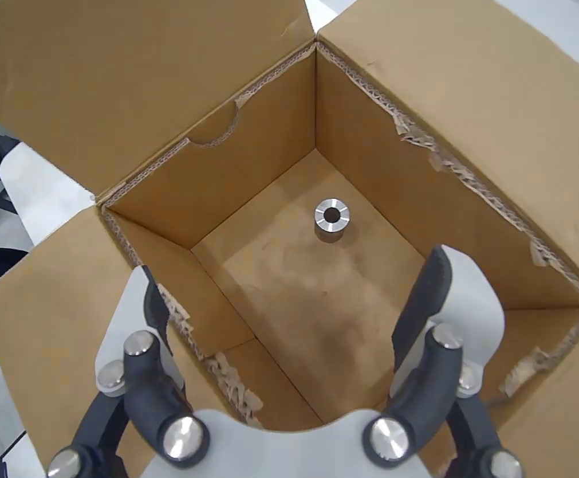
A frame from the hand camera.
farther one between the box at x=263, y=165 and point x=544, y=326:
The box at x=263, y=165
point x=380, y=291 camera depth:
32.7 cm
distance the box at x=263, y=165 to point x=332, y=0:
147.1 cm
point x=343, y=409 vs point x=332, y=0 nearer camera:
Point x=343, y=409
